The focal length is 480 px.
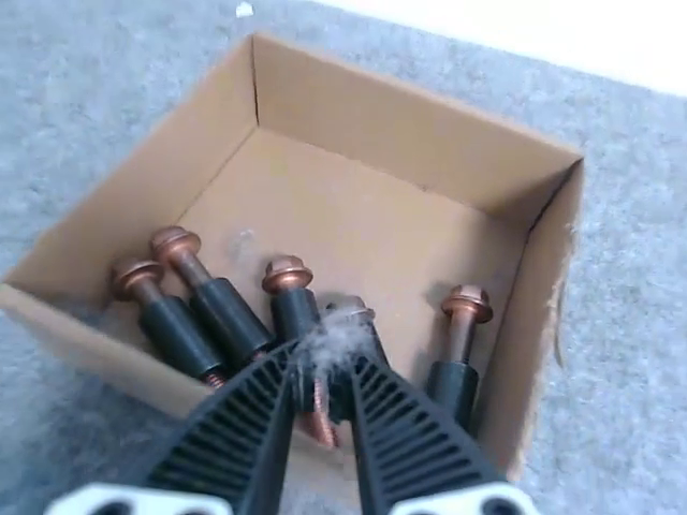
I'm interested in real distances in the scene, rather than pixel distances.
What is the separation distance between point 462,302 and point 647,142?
0.562 feet

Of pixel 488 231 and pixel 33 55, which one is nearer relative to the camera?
pixel 488 231

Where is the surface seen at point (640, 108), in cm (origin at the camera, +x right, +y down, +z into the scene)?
(17.2, -9.0, 29.4)

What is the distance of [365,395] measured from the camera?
10.7 centimetres

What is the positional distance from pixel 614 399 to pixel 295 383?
0.485 ft

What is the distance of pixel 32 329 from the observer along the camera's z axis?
0.15m

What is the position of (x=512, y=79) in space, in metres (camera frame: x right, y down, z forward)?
(0.094, -0.108, 0.294)

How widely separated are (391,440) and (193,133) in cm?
15.7

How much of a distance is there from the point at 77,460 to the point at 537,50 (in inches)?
12.72

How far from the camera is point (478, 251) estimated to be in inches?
8.81

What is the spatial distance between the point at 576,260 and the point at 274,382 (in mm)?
175

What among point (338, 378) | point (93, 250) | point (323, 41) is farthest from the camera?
point (323, 41)

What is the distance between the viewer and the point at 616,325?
0.21 m

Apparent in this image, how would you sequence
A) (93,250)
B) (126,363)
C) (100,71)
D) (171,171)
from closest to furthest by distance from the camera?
1. (126,363)
2. (93,250)
3. (171,171)
4. (100,71)

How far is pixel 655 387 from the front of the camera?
0.20 meters

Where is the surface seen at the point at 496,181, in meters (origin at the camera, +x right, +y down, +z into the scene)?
(0.063, -0.034, 0.220)

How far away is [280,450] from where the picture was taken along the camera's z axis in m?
0.10

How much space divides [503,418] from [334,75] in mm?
151

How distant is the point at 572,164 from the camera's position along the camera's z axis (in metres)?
0.20

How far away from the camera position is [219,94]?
8.21 inches

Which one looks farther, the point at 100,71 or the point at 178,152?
the point at 100,71

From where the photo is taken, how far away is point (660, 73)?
29.6 cm

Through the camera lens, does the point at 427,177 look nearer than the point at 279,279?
No
